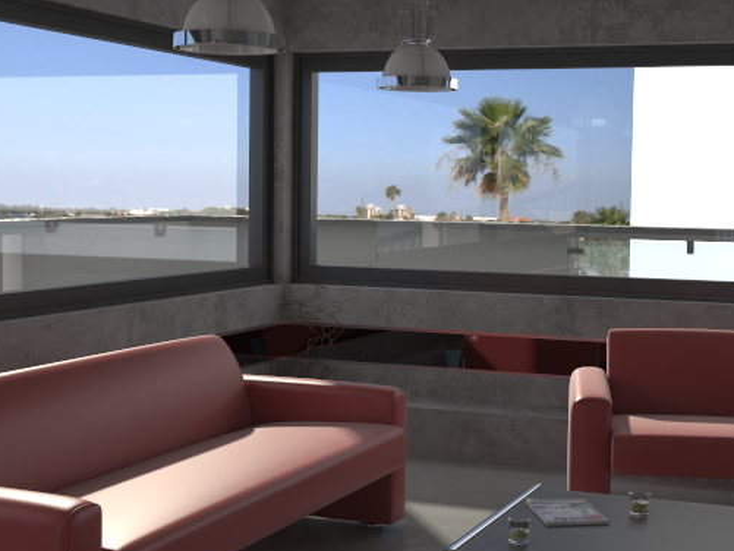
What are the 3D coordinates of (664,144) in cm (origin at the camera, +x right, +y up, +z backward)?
(176, 78, -760)

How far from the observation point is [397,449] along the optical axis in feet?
19.2

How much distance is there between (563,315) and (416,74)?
2213 mm

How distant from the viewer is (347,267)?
842cm

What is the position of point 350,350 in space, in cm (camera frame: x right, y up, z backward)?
(-10, -48, -830)

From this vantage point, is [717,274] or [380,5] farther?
[380,5]

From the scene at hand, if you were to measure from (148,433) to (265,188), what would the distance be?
3173mm

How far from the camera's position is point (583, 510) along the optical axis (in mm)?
4712

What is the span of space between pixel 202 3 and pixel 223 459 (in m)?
1.81

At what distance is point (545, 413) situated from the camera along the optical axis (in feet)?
24.7

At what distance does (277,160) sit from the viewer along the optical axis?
27.7ft

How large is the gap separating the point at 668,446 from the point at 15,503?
3.00 m

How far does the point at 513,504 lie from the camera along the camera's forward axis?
189 inches

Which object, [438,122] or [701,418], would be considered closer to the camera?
[701,418]

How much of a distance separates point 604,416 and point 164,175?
9.76 feet

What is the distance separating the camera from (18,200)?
6283 millimetres

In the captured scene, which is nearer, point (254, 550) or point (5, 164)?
point (254, 550)

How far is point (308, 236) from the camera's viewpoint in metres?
8.53

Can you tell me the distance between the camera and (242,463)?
511 centimetres

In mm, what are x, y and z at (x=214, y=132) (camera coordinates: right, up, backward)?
(-911, 860, -7897)

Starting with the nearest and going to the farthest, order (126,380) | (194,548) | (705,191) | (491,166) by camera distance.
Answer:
(194,548)
(126,380)
(705,191)
(491,166)

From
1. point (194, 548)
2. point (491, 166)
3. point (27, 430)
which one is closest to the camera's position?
point (194, 548)

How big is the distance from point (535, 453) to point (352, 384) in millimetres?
1742
